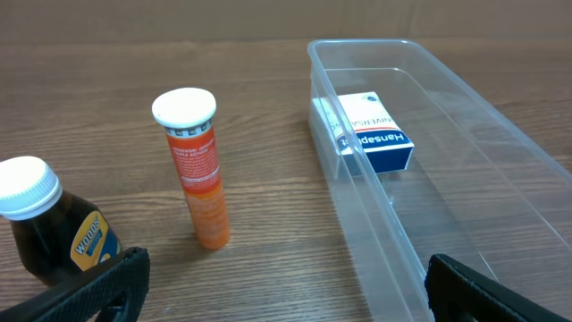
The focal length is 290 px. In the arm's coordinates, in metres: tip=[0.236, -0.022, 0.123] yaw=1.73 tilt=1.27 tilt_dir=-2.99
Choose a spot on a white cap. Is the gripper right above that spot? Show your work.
White cap: at (28, 186)
Going straight down, the gripper lands: below the image
Offset right in the image ≈ -0.129 m
Offset up in the image ≈ 0.049 m
Image right, in the arm's axes = (cos(yaw), sin(yaw)) = (cos(1.73), sin(1.73)) = (-0.159, 0.987)
Image up, in the arm's axes = (-sin(yaw), cos(yaw)) = (-0.987, -0.159)
Move = offset right * image right + offset up * image up = -0.129 * (-0.159, 0.987) + 0.049 * (-0.987, -0.159) = (-0.028, -0.135) m
Goal = tip + move = (0.236, -0.022) + (-0.028, -0.135) = (0.208, -0.157) m
Distance to move = sqrt((-0.028)^2 + (-0.135)^2) = 0.138 m
Lined up (within 0.02 m)? 0.138 >= 0.02, so no
